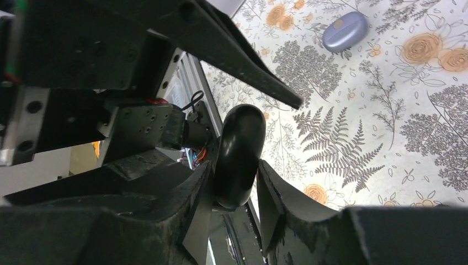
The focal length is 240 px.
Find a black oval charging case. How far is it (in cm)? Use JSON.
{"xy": [238, 144], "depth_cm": 12.2}
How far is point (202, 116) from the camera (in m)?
0.59
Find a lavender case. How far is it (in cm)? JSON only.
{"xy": [345, 31], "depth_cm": 34.2}
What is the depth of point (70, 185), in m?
0.11
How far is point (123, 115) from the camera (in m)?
0.14
